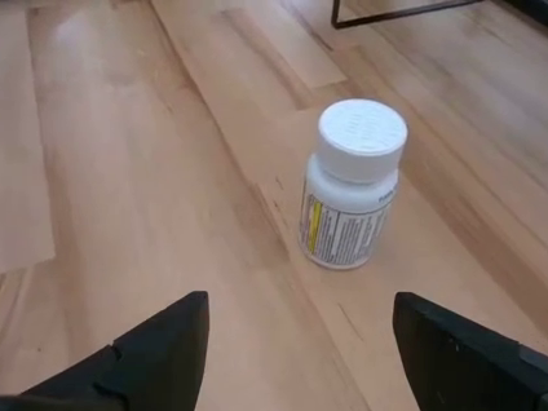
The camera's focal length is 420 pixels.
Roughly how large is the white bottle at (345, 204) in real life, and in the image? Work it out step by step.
Real span ~ 10.0 cm
Edge pixels: (333, 267), (366, 100)
Span in the image = sqrt((366 - 333)**2 + (267 - 100)**2) = 170 px
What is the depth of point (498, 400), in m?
0.07
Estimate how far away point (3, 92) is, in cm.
37.5
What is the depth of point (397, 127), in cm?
20.3
